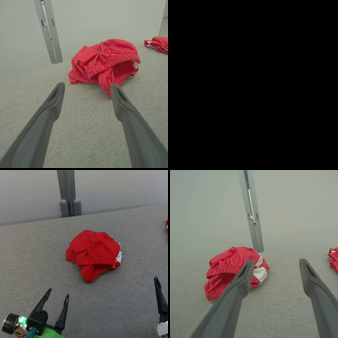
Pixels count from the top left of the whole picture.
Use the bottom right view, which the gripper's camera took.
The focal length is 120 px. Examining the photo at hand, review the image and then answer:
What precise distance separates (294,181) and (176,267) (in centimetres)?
70.6

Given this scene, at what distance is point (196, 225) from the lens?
0.868 m

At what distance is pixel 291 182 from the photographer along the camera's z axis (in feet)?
1.996

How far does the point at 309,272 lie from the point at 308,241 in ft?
2.387

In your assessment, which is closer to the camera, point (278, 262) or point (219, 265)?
point (219, 265)

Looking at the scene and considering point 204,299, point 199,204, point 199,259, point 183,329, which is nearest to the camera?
point 183,329

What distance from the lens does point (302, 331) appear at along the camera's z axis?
19.0 centimetres

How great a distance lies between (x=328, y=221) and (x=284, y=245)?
31.4cm

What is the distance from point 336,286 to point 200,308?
0.325 metres

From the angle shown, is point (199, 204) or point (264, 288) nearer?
point (264, 288)

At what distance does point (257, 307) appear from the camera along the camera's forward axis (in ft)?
0.821

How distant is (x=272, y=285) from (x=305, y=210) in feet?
1.836

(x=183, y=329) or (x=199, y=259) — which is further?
(x=199, y=259)

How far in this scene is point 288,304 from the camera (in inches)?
9.44

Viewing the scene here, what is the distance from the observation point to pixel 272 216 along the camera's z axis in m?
0.711

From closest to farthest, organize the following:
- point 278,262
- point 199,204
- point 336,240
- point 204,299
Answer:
1. point 204,299
2. point 278,262
3. point 336,240
4. point 199,204

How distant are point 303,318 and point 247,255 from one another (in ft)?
0.579

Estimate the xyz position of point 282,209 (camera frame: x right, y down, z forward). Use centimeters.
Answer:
(17.2, -27.0, 68.0)

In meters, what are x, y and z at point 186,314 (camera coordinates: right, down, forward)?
(-0.148, 0.135, 0.275)

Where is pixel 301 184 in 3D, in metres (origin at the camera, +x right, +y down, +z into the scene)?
(0.261, -0.388, 0.599)

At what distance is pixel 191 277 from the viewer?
1.361 ft

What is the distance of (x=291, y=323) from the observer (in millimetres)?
206

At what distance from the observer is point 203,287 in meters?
0.347
